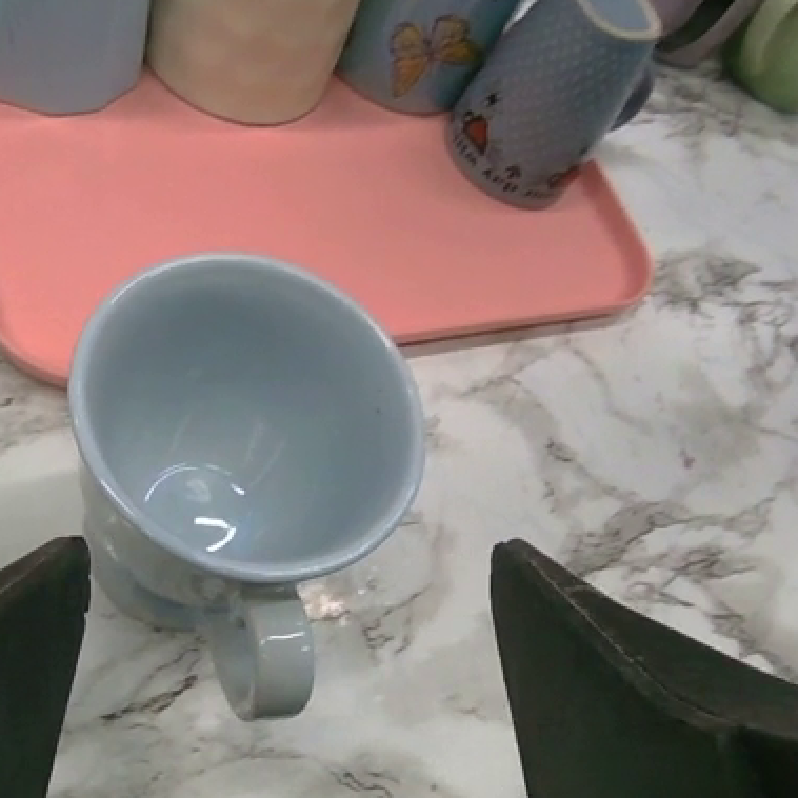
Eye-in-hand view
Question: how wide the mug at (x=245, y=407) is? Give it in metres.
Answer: roughly 0.076 m

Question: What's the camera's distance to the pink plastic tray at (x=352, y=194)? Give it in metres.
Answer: roughly 0.366 m

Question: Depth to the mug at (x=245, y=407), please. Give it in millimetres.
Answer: roughly 233 mm

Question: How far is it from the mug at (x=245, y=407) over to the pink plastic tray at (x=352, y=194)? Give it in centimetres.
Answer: roughly 17.1 cm

